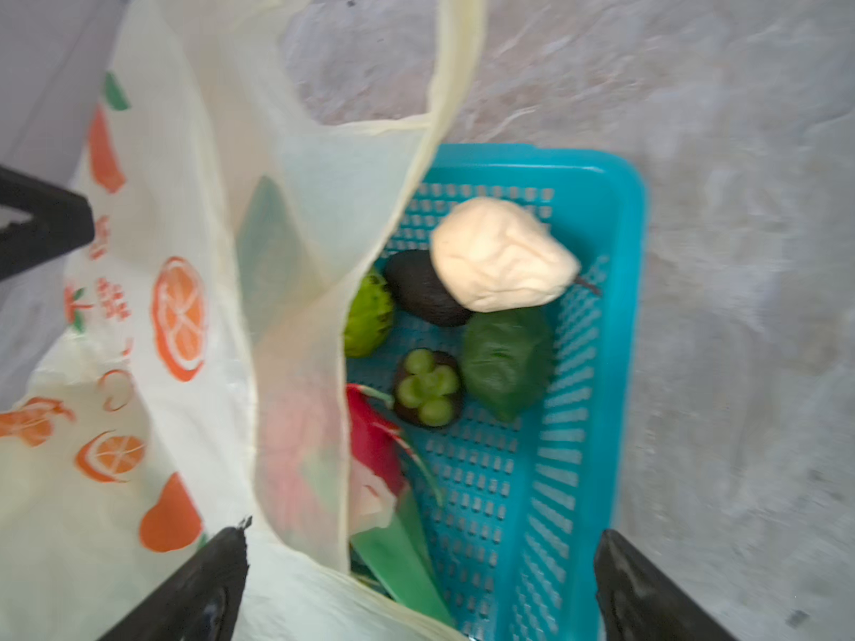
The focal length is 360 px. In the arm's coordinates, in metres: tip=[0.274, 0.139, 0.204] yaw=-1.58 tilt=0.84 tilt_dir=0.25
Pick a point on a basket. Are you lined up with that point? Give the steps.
Basket: at (526, 475)
Going straight down, the gripper lands at: (497, 493)
Error right in the picture ≈ 0.022 m
Error up in the picture ≈ 0.012 m
Picture right, in the arm's axes = (cos(yaw), sin(yaw)) = (cos(-1.58), sin(-1.58)) = (-0.009, -1.000)
Picture up, in the arm's axes = (-sin(yaw), cos(yaw)) = (1.000, -0.009)
Move = error right × picture right + error up × picture up = 0.022 × (-0.009, -1.000) + 0.012 × (1.000, -0.009) = (0.012, -0.022) m
Target = tip + move = (0.274, 0.139) + (0.012, -0.022) = (0.286, 0.117) m
Distance to move = √(0.012² + (-0.022)²) = 0.025 m
Lined up (within 0.02 m)? 0.025 ≥ 0.02, so no
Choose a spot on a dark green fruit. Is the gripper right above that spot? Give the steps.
Dark green fruit: at (423, 297)
Going straight down, the gripper lands at: (497, 493)
Error right in the picture ≈ -0.045 m
Error up in the picture ≈ 0.130 m
Picture right, in the arm's axes = (cos(yaw), sin(yaw)) = (cos(-1.58), sin(-1.58)) = (-0.009, -1.000)
Picture up, in the arm's axes = (-sin(yaw), cos(yaw)) = (1.000, -0.009)
Move = error right × picture right + error up × picture up = -0.045 × (-0.009, -1.000) + 0.130 × (1.000, -0.009) = (0.130, 0.044) m
Target = tip + move = (0.274, 0.139) + (0.130, 0.044) = (0.404, 0.183) m
Distance to move = √(0.130² + 0.044²) = 0.137 m
Lined up (within 0.02 m)? 0.137 ≥ 0.02, so no
